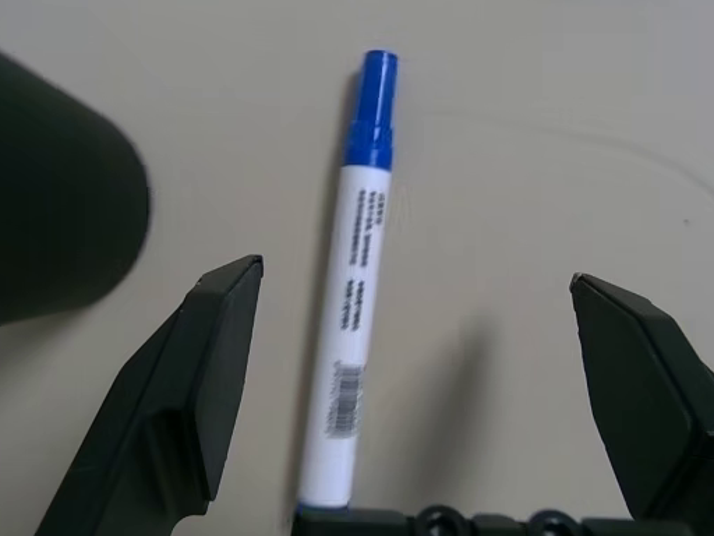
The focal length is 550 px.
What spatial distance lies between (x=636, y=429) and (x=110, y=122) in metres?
0.16

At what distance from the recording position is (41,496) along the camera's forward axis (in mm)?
166

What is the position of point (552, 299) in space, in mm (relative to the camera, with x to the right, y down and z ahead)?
(54, 9, 152)

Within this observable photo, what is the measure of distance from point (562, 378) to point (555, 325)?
0.049 feet

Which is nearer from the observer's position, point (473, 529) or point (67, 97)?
point (473, 529)

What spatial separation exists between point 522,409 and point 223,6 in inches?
5.77

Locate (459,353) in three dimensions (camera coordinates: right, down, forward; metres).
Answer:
(0.028, 0.024, 0.154)

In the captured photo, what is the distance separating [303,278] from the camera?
15.8cm

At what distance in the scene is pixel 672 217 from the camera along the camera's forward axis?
0.15 m

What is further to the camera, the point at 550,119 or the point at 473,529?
the point at 550,119

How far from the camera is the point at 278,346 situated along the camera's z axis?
15.9 cm

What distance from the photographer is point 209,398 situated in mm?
86

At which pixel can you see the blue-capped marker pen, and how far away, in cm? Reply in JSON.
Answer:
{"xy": [352, 313], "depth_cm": 14.6}

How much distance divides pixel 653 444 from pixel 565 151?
0.09 metres

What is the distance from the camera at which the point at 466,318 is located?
6.07 inches

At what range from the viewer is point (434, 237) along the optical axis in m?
0.15

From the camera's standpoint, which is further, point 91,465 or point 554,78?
point 554,78

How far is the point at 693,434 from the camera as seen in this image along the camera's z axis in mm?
74
